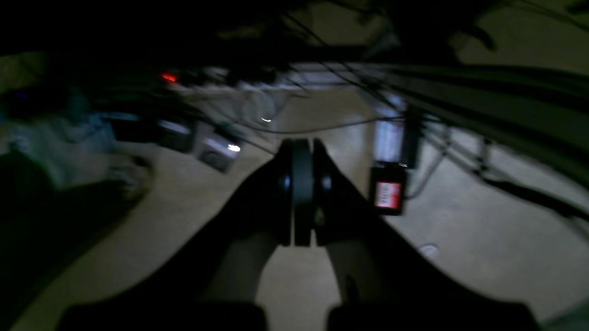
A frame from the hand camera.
Do you think the surface at column 461, row 188 or the surface at column 280, row 265 is closer to the camera?
[a] the surface at column 280, row 265 [b] the surface at column 461, row 188
=> b
Depth of the surface at column 383, row 155 from the viewer?
[a] 49.4 inches [b] 100.1 inches [c] 24.3 inches
=> c
Tell me how far into the scene the surface at column 359, row 118 sits, measured from the camera.
[a] 24.0 inches [b] 51.2 inches
=> a
From this vantage point, how far off is the surface at column 432, row 208?
[a] 25.8 inches [b] 8.3 inches [c] 17.7 inches [d] 12.1 inches
=> a
In the actual world, the surface at column 280, row 265 is how far from the surface at column 461, row 188?
[a] 22.1 inches [b] 40.2 inches [c] 6.7 inches [d] 12.1 inches
=> a
More than 16 inches between the camera and the surface at column 451, row 190?
[a] No [b] Yes
=> b
How far apart are the surface at column 432, row 208 and the surface at column 359, row 118 in real space, point to point?
[a] 33.9 inches [b] 12.2 inches [c] 56.4 inches [d] 20.4 inches
=> b
